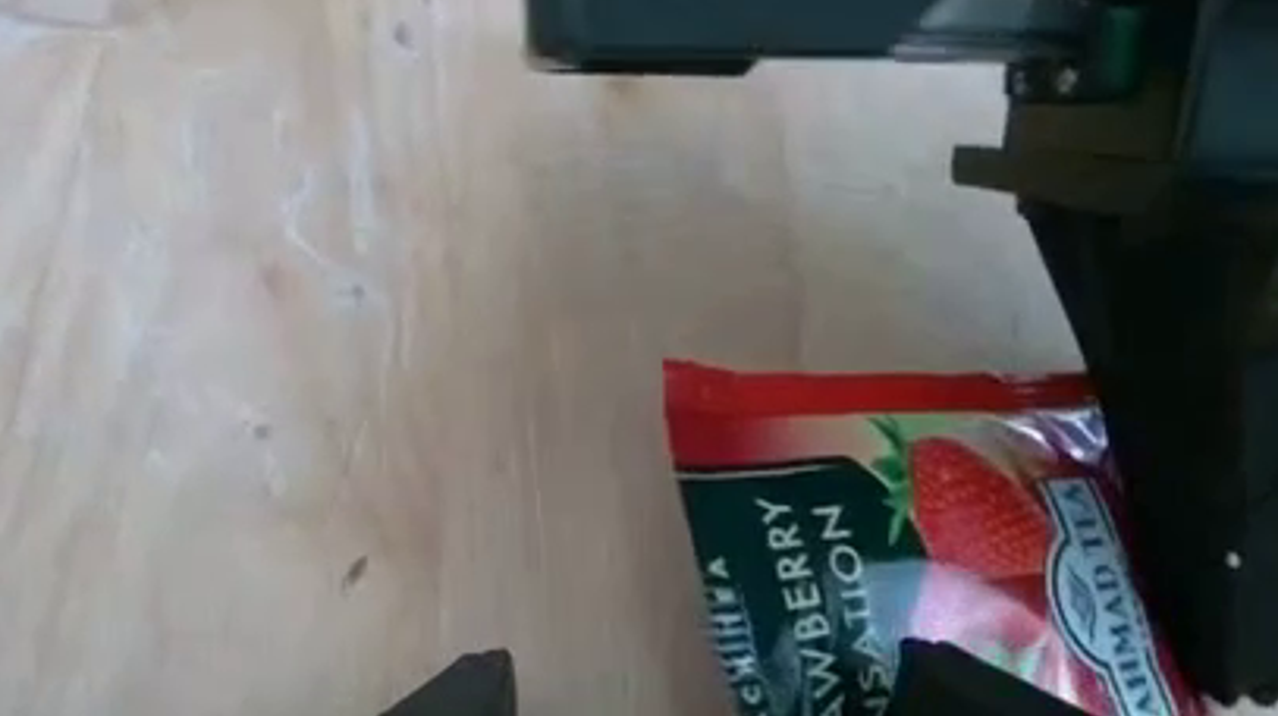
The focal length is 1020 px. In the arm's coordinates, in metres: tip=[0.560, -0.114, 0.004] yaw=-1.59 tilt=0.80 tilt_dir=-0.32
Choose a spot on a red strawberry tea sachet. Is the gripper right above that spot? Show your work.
Red strawberry tea sachet: at (849, 642)
Going straight down, the gripper lands at: (695, 671)
Gap right in the image ~ 0.014 m
Gap up in the image ~ 0.002 m
Image right, in the arm's axes = (cos(yaw), sin(yaw)) = (cos(-1.59), sin(-1.59)) = (-0.019, -1.000)
Image up, in the arm's axes = (-sin(yaw), cos(yaw)) = (1.000, -0.019)
Move = gap right * image right + gap up * image up = 0.014 * (-0.019, -1.000) + 0.002 * (1.000, -0.019) = (0.002, -0.014) m
Goal = tip + move = (0.560, -0.114) + (0.002, -0.014) = (0.562, -0.128) m
Distance to move = sqrt(0.002**2 + (-0.014)**2) = 0.014 m
Lined up (within 0.02 m)? 0.014 < 0.02, so yes
